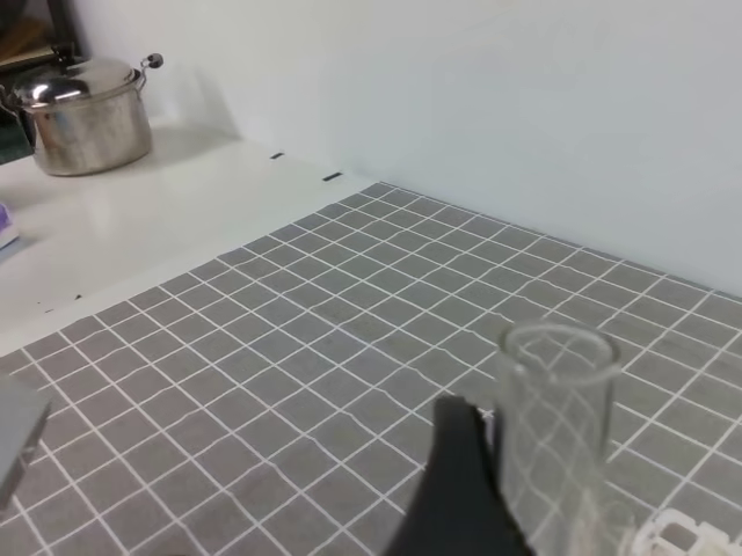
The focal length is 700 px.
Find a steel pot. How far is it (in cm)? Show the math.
Pixel: (78, 109)
Endpoints: (82, 61), (84, 174)
Size in pixels = sqrt((84 - 82)**2 + (174 - 61)**2) = 113 px
Actual size ~ 18.6 cm
Depth = focal length * actual size / size in pixels = 700 * 18.6 / 113 = 115.2 cm
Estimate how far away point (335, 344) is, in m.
0.677
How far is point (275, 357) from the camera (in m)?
0.668
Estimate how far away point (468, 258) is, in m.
0.793
